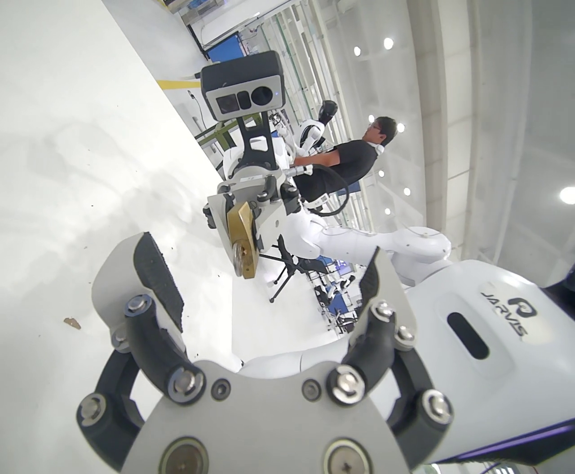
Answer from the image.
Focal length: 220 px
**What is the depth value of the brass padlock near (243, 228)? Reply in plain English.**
The distance from the camera to the brass padlock near (243, 228) comes out to 0.4 ft.

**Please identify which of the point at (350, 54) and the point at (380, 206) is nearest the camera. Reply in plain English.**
Of the point at (350, 54) and the point at (380, 206), the shallower in depth is the point at (350, 54).

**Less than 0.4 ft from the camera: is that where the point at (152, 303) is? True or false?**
True

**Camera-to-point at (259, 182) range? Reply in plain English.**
The camera depth at the point at (259, 182) is 0.7 ft.

